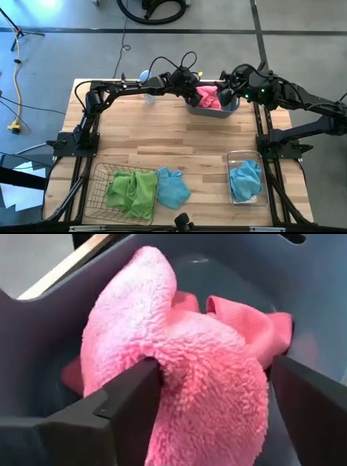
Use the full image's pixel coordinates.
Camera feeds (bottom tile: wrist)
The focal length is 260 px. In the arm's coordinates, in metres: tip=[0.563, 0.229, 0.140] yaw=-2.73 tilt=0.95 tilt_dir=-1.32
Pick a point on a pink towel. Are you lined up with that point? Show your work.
Pink towel: pixel (194, 369)
Going straight down, the gripper lands at: (220, 368)
Error right in the image ≈ -0.011 m
Error up in the image ≈ -0.004 m
Image right, in the arm's axes = (cos(yaw), sin(yaw)) = (cos(-2.73), sin(-2.73)) = (-0.916, -0.400)
Image up, in the arm's axes = (-sin(yaw), cos(yaw)) = (0.400, -0.916)
Move = error right * image right + error up * image up = -0.011 * (-0.916, -0.400) + (-0.004) * (0.400, -0.916) = (0.008, 0.008) m
New position = tip + move = (0.563, 0.229) + (0.008, 0.008) = (0.571, 0.237) m
Length of the move = sqrt(0.008^2 + 0.008^2) = 0.011 m
Lined up (within 0.02 m)? 0.011 < 0.02, so yes
